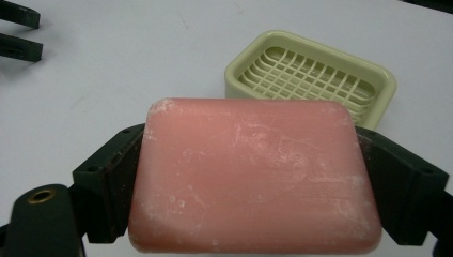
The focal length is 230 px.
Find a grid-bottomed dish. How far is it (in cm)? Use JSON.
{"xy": [312, 75], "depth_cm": 21.7}
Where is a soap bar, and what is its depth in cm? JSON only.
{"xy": [254, 174], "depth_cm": 7.1}
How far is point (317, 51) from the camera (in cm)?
20.4
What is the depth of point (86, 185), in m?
0.062
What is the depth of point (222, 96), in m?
0.223
